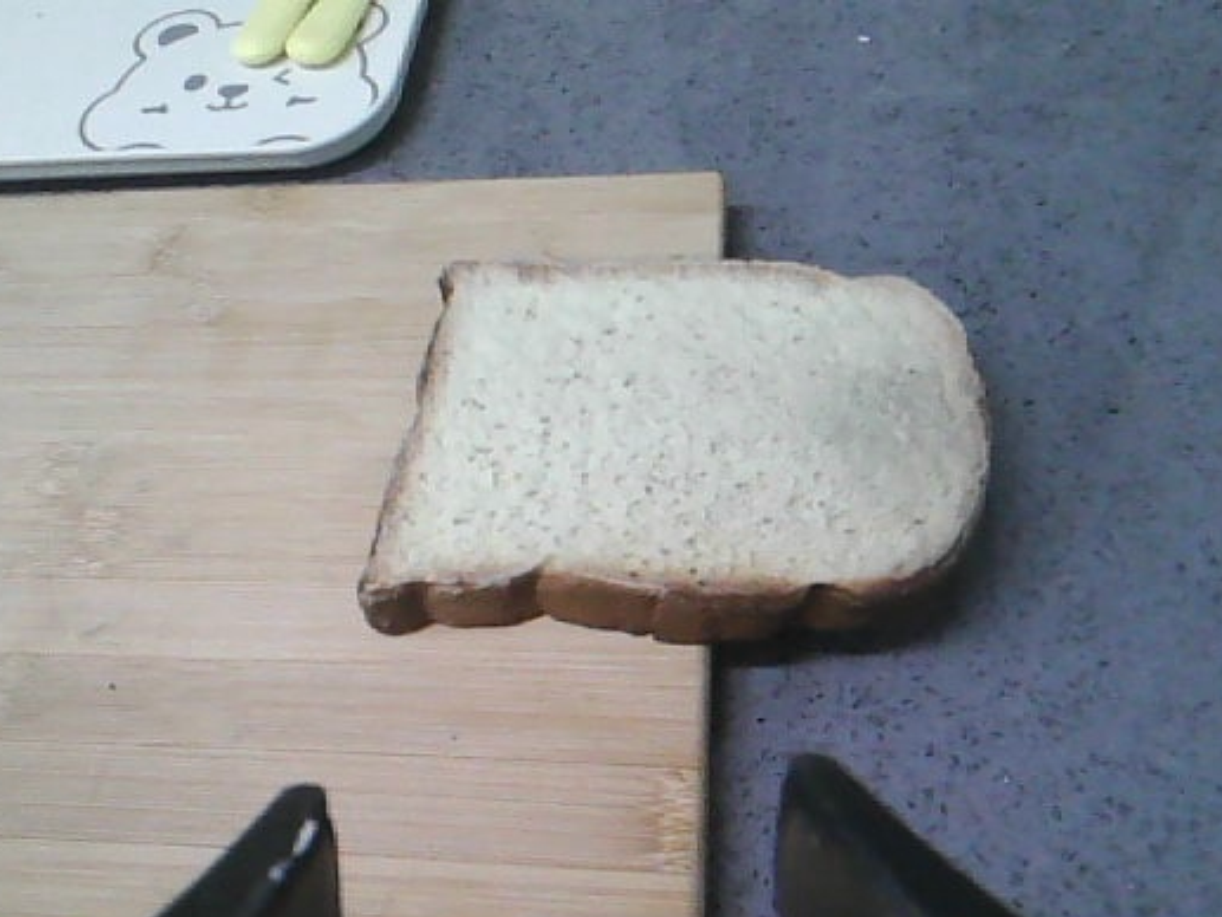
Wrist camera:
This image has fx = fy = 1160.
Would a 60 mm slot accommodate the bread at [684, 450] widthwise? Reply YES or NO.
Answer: NO
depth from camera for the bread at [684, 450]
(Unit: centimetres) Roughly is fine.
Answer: 27 cm or so.
